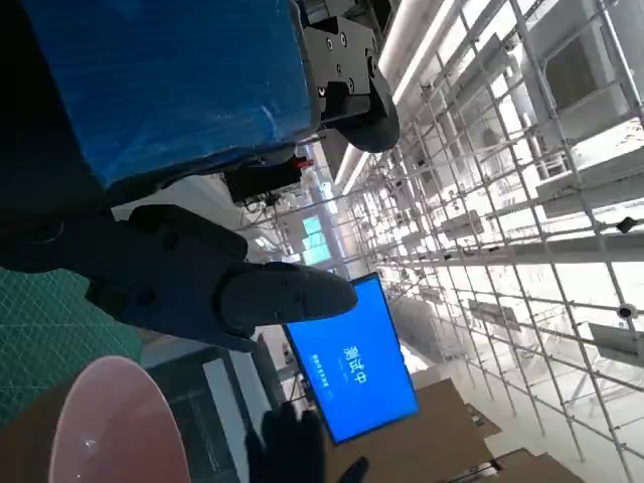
From the lens, point 393,393 is about 1.4 meters away.
From the lens, point 403,405 is about 1.4 meters away.
Measured point to point, point 403,405 and point 330,403 are 0.3 meters apart.
The camera is separated from point 369,337 by 1.4 meters.
The range from the camera to point 174,364 is 1.1 meters.
